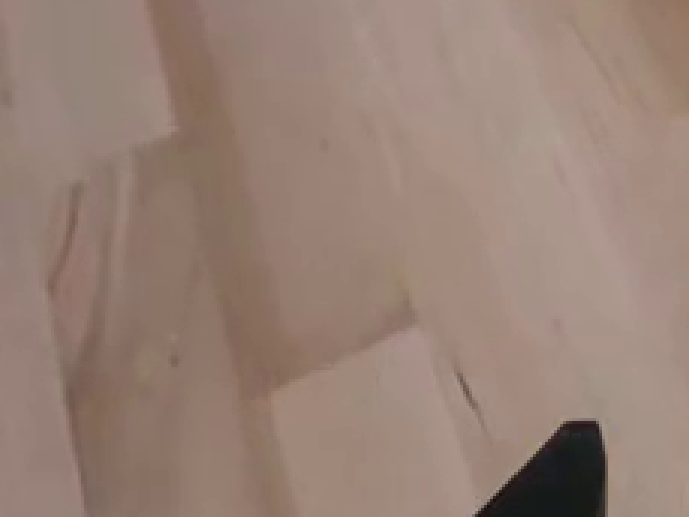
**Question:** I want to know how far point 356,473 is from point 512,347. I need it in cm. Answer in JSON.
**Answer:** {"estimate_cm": 4.4}

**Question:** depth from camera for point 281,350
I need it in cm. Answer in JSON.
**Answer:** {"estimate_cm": 23.6}

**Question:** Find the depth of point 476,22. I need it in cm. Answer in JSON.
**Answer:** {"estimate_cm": 24.1}

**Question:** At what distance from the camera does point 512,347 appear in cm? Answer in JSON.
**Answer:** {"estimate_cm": 20.9}

